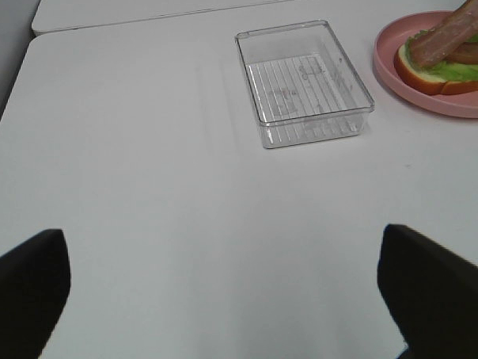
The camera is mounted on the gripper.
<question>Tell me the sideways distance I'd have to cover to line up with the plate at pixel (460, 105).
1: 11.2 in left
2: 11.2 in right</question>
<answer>2</answer>
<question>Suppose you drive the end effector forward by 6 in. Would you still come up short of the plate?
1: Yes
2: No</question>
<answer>1</answer>
